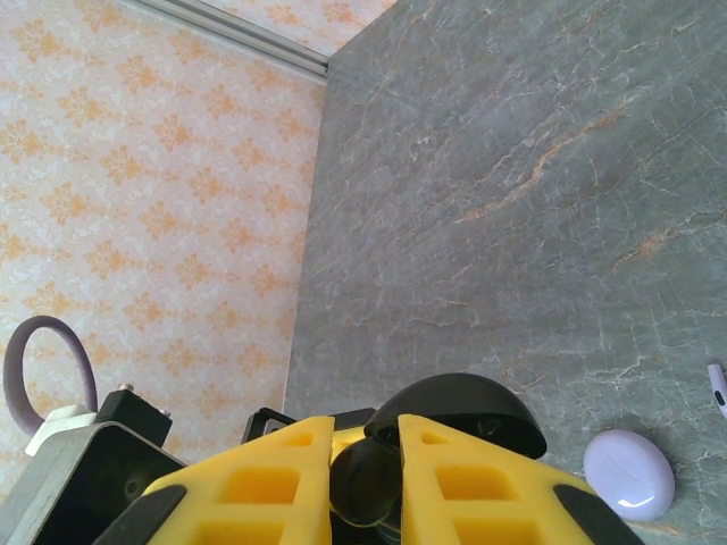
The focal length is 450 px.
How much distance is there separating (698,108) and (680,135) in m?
0.017

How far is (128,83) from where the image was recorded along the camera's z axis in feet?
2.193

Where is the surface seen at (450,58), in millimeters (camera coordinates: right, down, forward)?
(90, -229, 480)

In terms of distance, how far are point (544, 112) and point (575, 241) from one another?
115mm

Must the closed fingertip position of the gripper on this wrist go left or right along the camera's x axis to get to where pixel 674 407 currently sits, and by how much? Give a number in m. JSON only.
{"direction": "right", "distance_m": 0.179}

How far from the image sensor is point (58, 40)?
621 millimetres

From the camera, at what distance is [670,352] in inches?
10.38

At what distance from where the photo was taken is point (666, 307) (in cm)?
26.9

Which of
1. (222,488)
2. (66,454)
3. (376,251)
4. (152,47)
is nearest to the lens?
(222,488)

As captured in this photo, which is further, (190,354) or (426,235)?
(190,354)

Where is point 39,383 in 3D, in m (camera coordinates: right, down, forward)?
(-0.464, 0.161, 0.620)

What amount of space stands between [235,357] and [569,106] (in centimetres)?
64.2

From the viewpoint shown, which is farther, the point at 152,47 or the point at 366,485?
the point at 152,47

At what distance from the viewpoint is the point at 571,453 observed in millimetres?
306

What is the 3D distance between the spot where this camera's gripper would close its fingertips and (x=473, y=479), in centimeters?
2.8

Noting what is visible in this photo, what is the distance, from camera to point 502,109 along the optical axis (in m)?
0.406

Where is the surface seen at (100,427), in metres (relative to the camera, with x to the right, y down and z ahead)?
(-0.072, 0.043, 0.119)

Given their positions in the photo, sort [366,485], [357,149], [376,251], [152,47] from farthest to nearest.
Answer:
[152,47], [357,149], [376,251], [366,485]

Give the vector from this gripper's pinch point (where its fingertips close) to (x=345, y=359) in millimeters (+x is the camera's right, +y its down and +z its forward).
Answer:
(-29, 83, 486)

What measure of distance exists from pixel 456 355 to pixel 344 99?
457 mm

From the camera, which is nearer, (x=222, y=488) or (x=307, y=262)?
(x=222, y=488)

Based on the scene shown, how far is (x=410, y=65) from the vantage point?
545mm

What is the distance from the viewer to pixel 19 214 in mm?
605

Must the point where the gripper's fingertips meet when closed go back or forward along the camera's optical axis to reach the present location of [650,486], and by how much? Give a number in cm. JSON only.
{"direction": "forward", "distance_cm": 15.3}

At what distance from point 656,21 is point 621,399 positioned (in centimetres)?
25.4

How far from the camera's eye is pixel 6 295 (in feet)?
1.970

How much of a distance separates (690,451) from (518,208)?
8.15 inches
